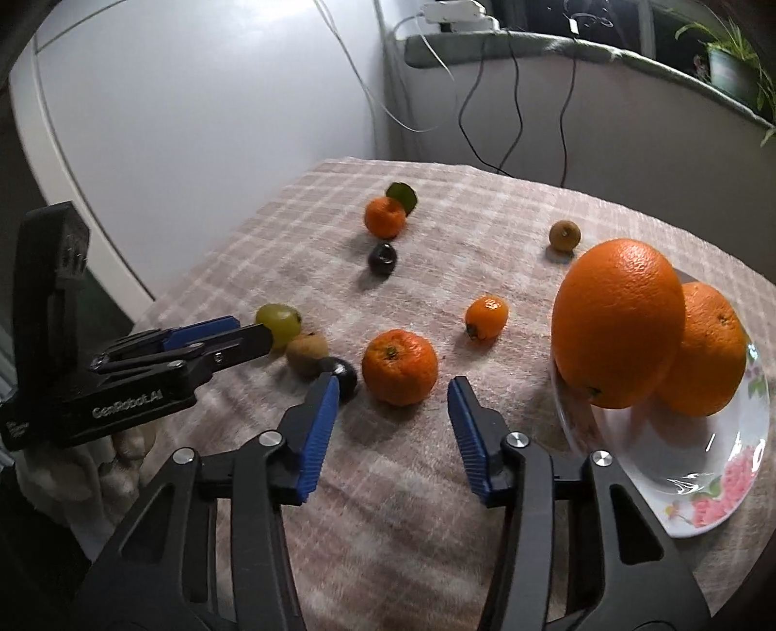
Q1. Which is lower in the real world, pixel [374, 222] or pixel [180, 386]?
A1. pixel [374, 222]

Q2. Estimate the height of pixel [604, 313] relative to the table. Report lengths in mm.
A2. roughly 75 millimeters

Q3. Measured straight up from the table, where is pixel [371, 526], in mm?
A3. roughly 0 millimeters

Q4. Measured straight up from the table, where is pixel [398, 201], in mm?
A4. roughly 24 millimeters

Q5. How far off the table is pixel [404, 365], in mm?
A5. roughly 31 millimeters

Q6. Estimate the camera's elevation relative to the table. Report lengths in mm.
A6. roughly 152 millimeters

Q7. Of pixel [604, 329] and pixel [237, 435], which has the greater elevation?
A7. pixel [604, 329]

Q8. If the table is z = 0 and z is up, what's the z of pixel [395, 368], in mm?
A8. roughly 31 millimeters

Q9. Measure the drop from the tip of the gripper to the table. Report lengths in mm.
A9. roughly 33 millimeters

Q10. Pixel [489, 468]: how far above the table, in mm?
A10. roughly 68 millimeters

